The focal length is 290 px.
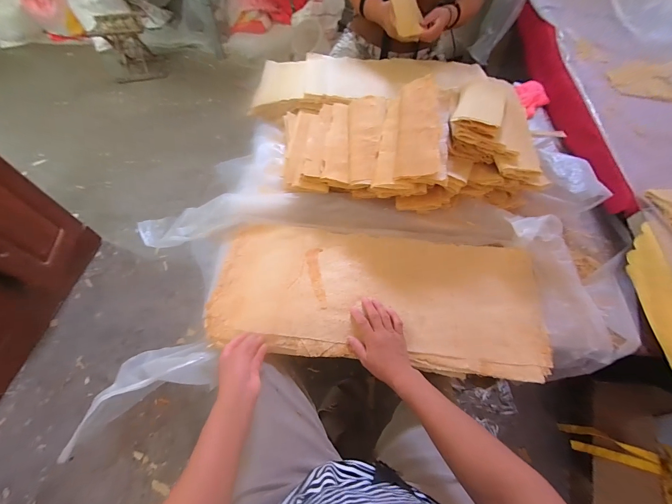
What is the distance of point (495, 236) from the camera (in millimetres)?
682

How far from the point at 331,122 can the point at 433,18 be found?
57.5cm

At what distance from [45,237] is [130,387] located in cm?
85.6

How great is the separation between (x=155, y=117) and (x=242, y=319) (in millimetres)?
1662

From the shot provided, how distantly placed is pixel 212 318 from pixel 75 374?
0.791 metres

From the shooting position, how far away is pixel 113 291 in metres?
1.147

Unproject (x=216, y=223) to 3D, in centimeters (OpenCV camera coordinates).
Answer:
(-29.5, -7.0, 71.4)

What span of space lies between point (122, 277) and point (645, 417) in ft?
5.787

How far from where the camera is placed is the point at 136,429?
0.902 meters

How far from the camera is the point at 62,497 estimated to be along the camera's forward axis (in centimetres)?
82.2

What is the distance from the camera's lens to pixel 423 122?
2.146 ft

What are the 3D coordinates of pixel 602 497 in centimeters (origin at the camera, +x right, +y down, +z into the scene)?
(61.5, 56.8, 66.9)

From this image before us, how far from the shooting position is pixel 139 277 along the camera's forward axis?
1178 mm

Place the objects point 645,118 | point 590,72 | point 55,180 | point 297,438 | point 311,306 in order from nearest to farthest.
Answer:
point 297,438, point 311,306, point 645,118, point 590,72, point 55,180

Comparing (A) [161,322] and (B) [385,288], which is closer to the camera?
(B) [385,288]

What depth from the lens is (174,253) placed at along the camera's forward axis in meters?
1.235

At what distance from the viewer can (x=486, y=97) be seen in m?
0.694

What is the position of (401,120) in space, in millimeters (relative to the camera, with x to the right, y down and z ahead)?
(155, -313, 685)

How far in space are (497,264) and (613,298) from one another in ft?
0.776

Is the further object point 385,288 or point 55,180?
point 55,180

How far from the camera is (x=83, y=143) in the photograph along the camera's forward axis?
5.391 ft

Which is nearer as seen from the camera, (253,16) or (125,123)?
(125,123)

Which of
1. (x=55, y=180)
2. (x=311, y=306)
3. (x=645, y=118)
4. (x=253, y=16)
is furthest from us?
(x=253, y=16)
